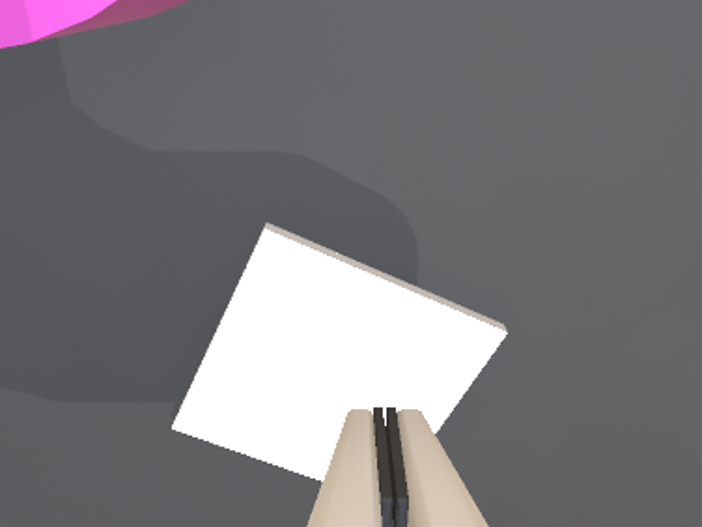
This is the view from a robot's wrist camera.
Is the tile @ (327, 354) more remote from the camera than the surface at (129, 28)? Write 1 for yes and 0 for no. 1
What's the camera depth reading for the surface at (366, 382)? 145 mm
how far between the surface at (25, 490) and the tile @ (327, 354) 100 mm
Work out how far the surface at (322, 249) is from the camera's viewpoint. 130 mm
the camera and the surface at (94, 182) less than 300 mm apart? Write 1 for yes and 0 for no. 1
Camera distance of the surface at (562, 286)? 139 mm
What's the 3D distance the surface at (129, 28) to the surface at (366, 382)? 96 mm
